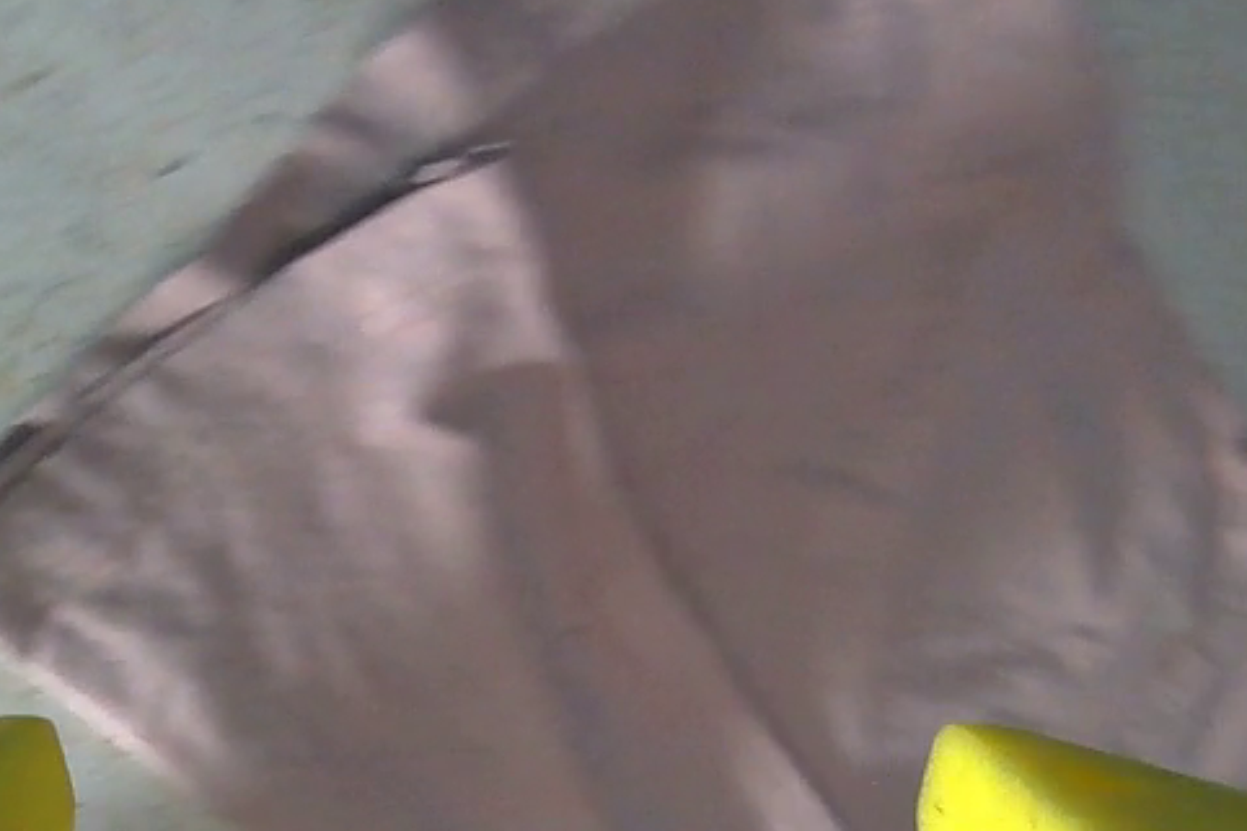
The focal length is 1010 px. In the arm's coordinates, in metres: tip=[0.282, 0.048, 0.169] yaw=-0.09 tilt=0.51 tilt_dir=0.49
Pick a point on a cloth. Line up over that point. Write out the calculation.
Cloth: pixel (549, 521)
Spot straight below the gripper: (209, 425)
Offset right in the picture ≈ 0.090 m
Offset up in the picture ≈ -0.035 m
Picture right, in the arm's axes = (cos(yaw), sin(yaw)) = (cos(-0.09), sin(-0.09)) = (0.996, -0.090)
Picture up, in the arm's axes = (-sin(yaw), cos(yaw)) = (0.090, 0.996)
Move = offset right × picture right + offset up × picture up = 0.090 × (0.996, -0.090) + (-0.035) × (0.090, 0.996) = (0.086, -0.043) m
Target = tip + move = (0.282, 0.048) + (0.086, -0.043) = (0.368, 0.005) m
Distance to move = √(0.086² + (-0.043)²) = 0.096 m
Lined up before moving (within 0.02 m)? 0.096 ≥ 0.02, so no
